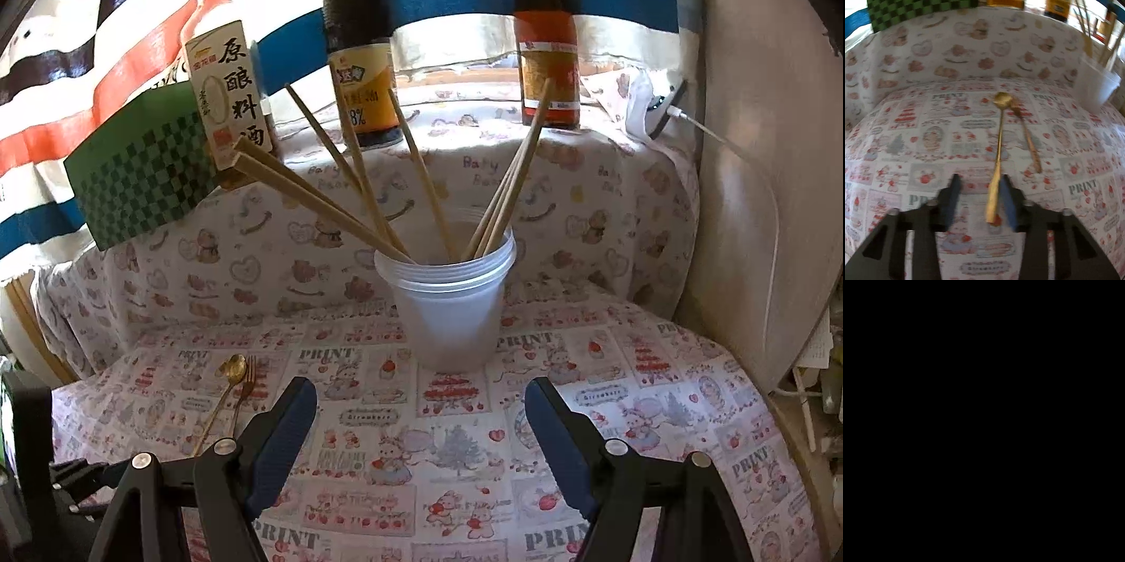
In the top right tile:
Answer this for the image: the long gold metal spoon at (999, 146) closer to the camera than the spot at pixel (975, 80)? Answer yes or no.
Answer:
Yes
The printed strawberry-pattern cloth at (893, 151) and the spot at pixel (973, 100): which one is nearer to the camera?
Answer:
printed strawberry-pattern cloth at (893, 151)
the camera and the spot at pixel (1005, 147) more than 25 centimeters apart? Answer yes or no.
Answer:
No
